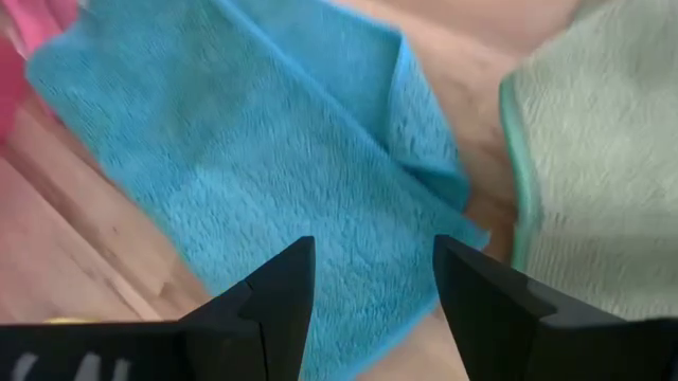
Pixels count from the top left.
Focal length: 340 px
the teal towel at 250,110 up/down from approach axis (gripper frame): Up 0.030 m.
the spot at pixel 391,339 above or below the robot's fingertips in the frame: Below.
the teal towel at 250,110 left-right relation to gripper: Left.
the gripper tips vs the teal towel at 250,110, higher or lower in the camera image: Lower.
